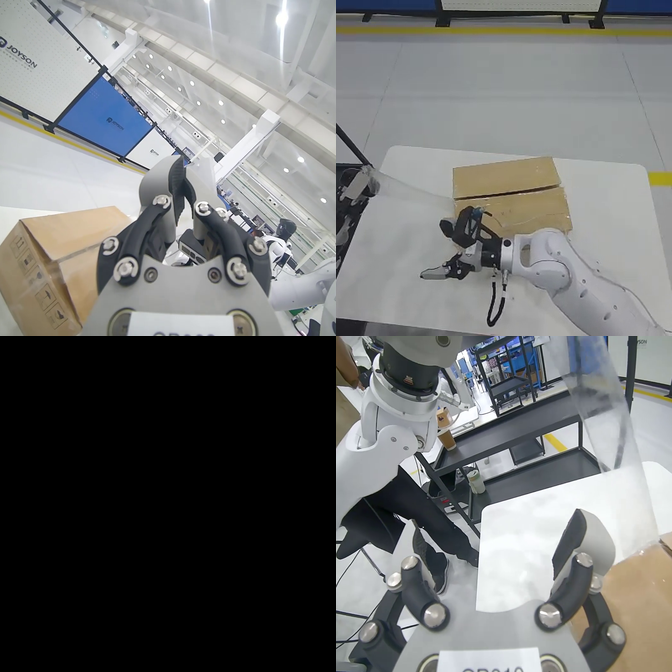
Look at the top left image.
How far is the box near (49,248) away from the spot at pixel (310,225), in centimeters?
1085.4cm.
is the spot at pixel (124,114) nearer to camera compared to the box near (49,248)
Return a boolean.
False
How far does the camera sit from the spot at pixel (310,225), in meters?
7.146m.
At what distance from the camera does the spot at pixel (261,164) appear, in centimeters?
868.9cm.
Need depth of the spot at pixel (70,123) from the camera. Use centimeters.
233.5cm.
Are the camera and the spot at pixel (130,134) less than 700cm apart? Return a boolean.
True
